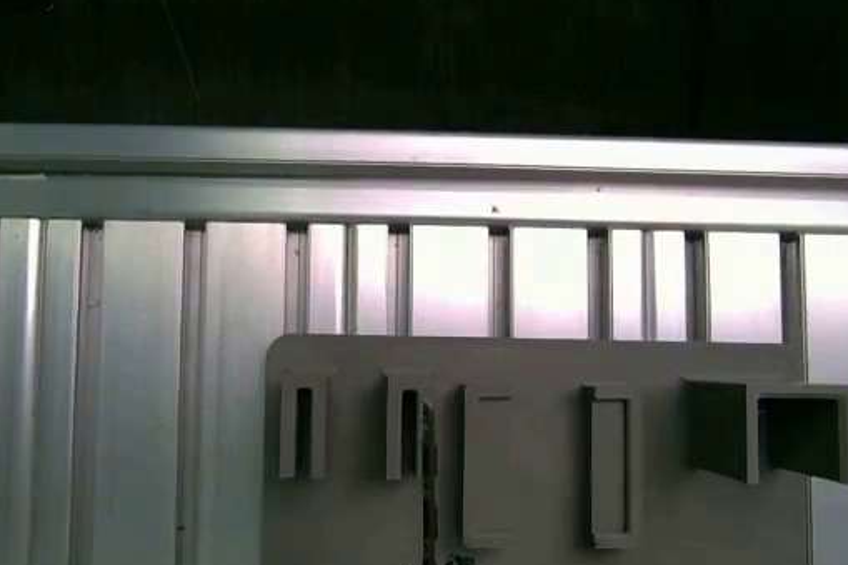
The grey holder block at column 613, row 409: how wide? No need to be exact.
~2 cm
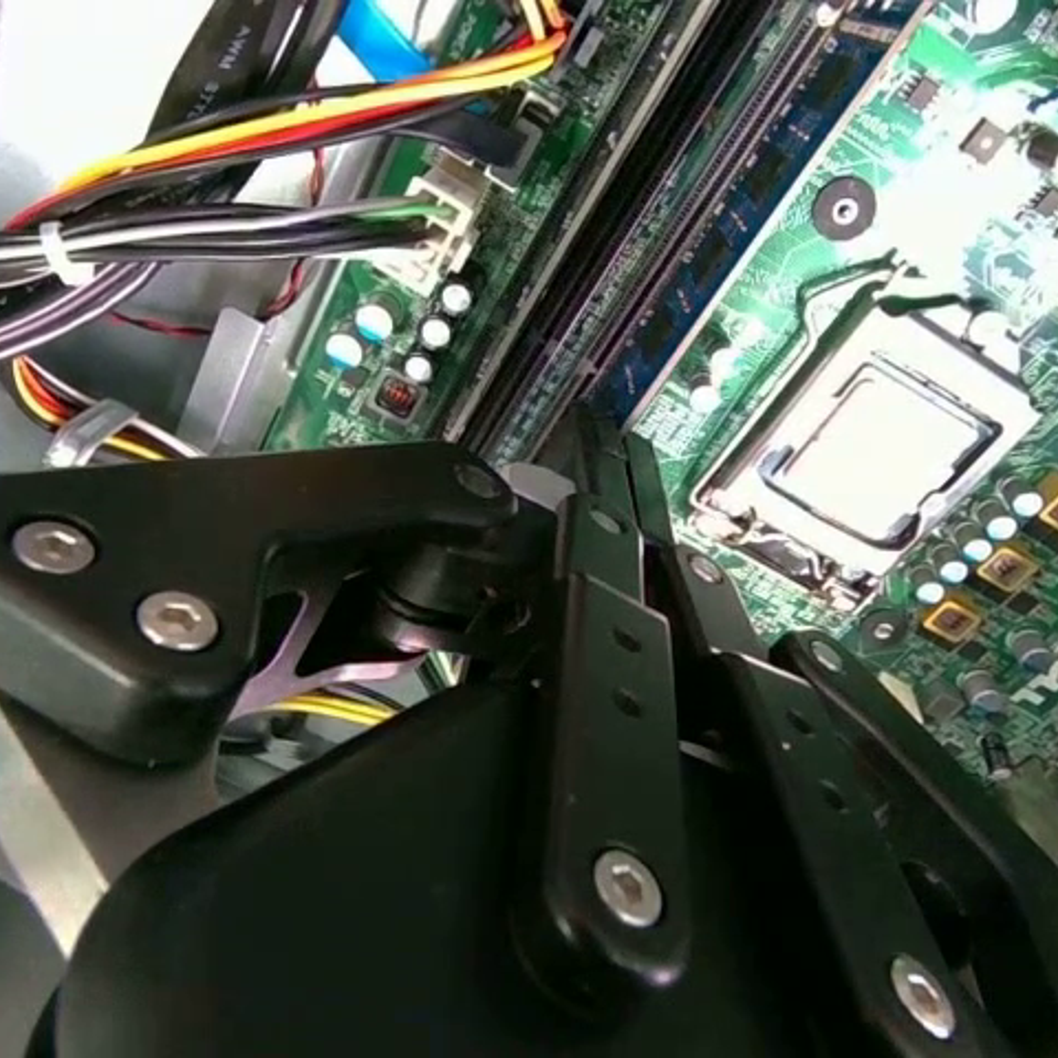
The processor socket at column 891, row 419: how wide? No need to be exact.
~7 cm
